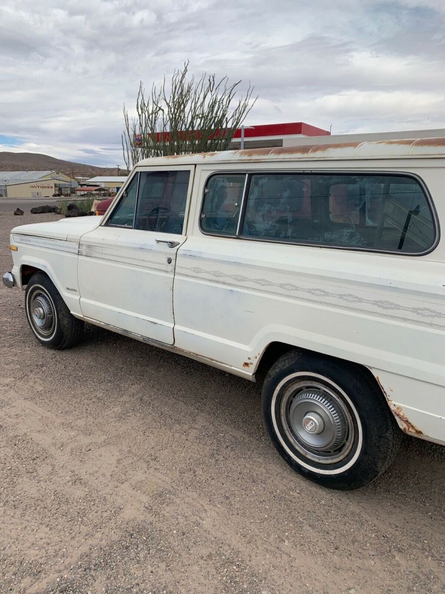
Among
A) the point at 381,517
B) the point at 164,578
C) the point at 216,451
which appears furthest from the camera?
the point at 216,451

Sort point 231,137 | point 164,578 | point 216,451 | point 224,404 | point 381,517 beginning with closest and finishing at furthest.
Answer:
point 164,578, point 381,517, point 216,451, point 224,404, point 231,137

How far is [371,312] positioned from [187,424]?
5.68ft

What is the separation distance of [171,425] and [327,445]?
1.22 m

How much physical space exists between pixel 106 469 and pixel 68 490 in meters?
0.26

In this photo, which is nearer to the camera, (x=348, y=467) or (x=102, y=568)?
(x=102, y=568)

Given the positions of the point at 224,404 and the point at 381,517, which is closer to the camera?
the point at 381,517

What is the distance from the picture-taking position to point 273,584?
6.53ft

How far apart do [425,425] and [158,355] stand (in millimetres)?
2883

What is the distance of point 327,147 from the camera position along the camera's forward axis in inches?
100

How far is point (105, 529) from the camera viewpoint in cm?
229

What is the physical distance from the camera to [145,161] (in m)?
3.63

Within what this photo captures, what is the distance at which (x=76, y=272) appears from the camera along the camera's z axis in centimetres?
398

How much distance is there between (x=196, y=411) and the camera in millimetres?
3471

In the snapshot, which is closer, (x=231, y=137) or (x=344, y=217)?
(x=344, y=217)

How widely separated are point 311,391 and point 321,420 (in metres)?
0.18

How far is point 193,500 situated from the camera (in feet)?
8.21

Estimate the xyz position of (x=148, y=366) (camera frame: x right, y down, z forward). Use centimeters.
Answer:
(-73, 68, 425)

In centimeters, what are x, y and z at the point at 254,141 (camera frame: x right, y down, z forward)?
(154, -738, 2048)

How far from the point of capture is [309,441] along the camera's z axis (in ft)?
8.77

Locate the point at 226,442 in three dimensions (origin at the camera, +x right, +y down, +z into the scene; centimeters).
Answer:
(3, 104, 308)

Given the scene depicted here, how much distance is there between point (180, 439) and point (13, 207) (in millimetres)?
34843

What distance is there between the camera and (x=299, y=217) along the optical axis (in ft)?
8.84
